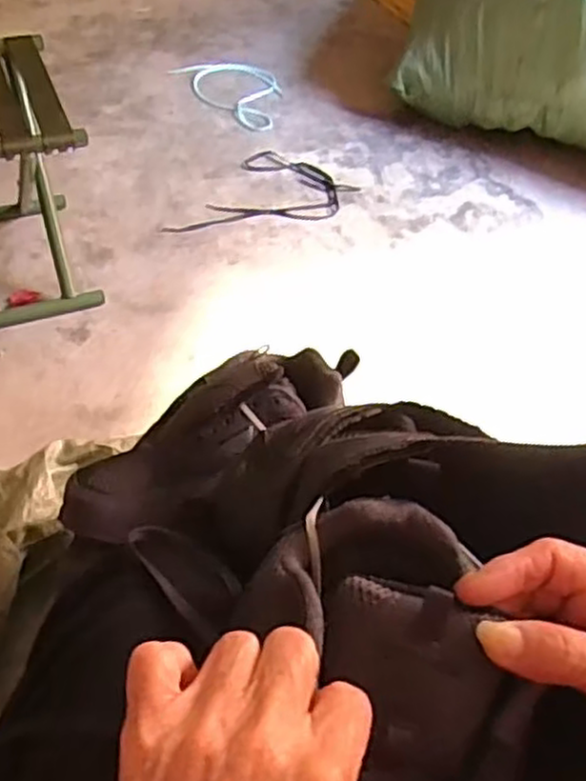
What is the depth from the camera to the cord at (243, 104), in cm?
154.4
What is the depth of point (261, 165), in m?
1.302
